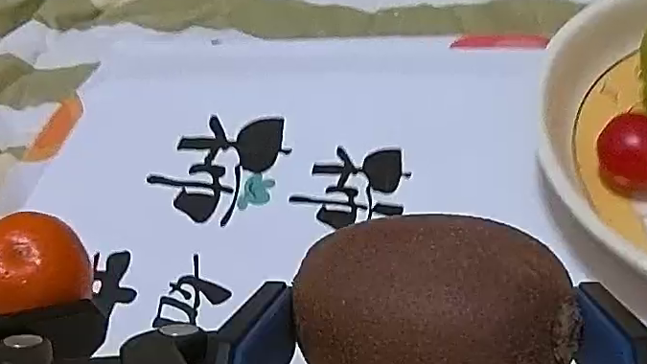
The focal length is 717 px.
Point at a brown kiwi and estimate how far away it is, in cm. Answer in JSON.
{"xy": [436, 324], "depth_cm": 11.9}
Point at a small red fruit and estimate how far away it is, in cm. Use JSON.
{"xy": [637, 153], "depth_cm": 27.8}
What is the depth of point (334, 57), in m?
0.396
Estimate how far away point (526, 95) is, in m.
0.353
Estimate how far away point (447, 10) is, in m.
0.718
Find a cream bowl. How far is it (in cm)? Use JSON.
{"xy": [560, 161], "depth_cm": 28.2}
